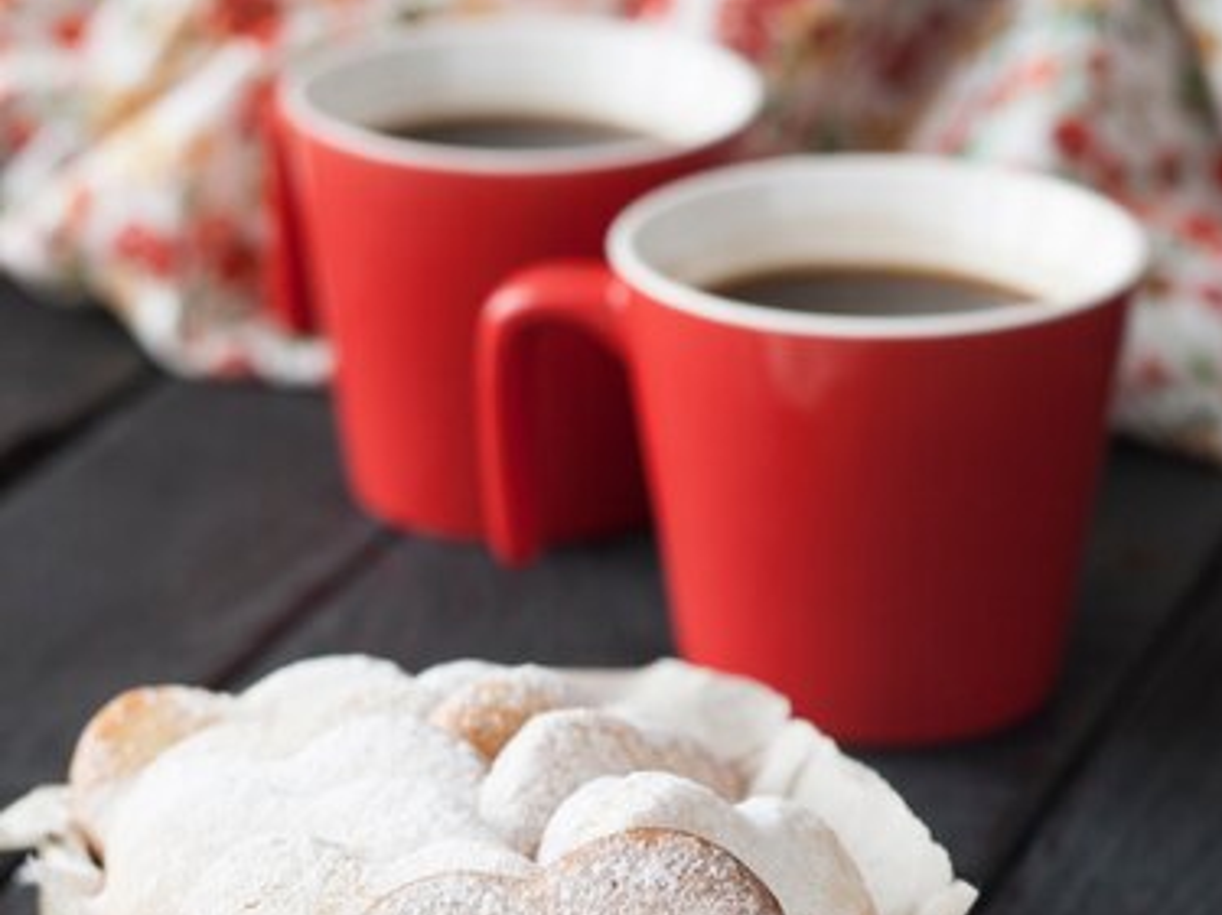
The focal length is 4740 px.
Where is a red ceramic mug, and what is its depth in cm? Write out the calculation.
Location: (845, 431)
Edges: (539, 268), (1073, 561)
Size in pixels = sqrt((1073 - 539)**2 + (561 - 268)**2) = 609 px
True size ~ 11.1 cm
Depth = focal length * true size / size in pixels = 4740 * 11.1 / 609 = 86.4 cm
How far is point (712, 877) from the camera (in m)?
0.65
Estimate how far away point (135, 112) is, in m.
1.08
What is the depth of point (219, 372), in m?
1.05
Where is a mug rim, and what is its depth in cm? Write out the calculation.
Location: (868, 323)
Edges: (607, 245), (1148, 245)
Size in pixels = 1148 - 607 = 541 px
True size ~ 10.0 cm
Depth = focal length * true size / size in pixels = 4740 * 10.0 / 541 = 87.6 cm
